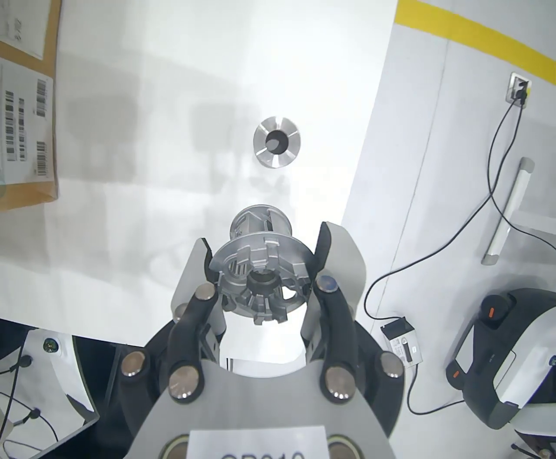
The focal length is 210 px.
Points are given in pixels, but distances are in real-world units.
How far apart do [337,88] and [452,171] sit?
871 mm

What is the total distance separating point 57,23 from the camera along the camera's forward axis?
0.170 metres

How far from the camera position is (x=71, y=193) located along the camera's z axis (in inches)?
8.78

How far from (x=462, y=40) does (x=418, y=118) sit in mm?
340

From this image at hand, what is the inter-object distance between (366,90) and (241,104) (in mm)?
125

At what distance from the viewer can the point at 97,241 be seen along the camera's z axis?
0.241 meters

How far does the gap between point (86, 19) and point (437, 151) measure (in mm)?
1001

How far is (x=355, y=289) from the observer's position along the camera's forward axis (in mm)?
90

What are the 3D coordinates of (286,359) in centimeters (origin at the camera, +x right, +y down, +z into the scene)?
(2.5, 18.9, 31.1)

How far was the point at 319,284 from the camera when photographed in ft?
0.280

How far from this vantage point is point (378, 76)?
0.196 metres

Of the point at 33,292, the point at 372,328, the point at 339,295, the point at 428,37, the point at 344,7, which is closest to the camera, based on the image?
the point at 339,295

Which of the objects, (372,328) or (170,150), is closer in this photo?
(170,150)

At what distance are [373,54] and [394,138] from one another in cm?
67.7

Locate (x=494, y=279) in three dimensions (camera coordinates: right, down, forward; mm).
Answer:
(1038, 218, 895)

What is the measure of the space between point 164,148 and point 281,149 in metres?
0.124

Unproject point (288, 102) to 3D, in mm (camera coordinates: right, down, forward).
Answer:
(19, -126, 203)

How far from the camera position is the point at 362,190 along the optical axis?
30.97 inches

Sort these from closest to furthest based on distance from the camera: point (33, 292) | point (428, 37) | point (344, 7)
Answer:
point (344, 7) → point (33, 292) → point (428, 37)

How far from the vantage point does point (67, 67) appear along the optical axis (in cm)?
18.5

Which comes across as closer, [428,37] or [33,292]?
[33,292]

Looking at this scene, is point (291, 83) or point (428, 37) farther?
point (428, 37)

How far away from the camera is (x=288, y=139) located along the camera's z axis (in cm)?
17.2
